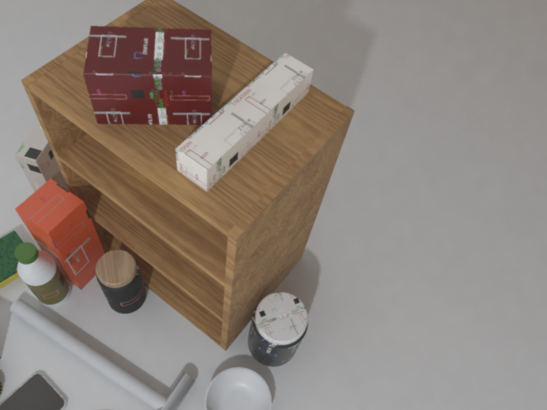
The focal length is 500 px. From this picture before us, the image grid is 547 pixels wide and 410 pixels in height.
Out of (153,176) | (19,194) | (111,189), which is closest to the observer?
(153,176)

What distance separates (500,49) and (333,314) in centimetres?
89.8

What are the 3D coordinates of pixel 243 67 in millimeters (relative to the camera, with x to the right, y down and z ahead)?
(-37, -170, 624)

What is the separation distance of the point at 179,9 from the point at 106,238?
0.450 m

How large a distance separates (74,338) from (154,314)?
0.133 meters

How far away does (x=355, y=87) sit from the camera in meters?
1.210

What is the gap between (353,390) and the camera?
0.842 meters

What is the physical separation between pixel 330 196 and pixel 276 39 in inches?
18.64

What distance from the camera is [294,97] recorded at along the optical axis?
1.913 feet

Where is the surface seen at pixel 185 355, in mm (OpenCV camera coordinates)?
(-146, 251, 843)

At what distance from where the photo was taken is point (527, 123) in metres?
1.210

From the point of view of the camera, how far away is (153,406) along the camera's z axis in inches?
30.64

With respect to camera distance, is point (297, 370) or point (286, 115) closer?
point (286, 115)

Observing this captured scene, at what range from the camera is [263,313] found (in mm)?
752

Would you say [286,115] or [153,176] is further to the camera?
[286,115]

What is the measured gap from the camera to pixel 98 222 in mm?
795

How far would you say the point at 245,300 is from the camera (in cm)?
73.7
